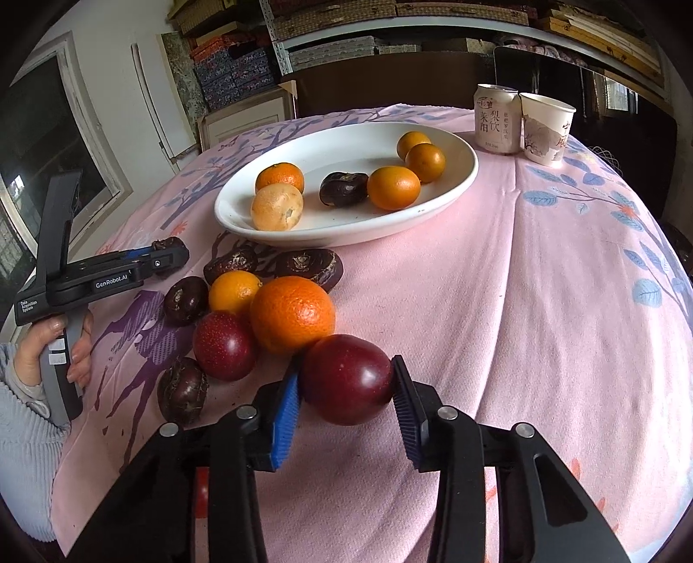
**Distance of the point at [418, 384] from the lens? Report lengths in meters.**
0.091 meters.

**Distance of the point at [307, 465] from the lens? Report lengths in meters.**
0.105 meters.

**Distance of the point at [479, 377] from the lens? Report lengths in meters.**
0.114 meters.

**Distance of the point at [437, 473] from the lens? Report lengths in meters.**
0.091 meters.

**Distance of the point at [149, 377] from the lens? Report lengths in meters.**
0.154 meters.

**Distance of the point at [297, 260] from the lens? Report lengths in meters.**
0.168 meters.

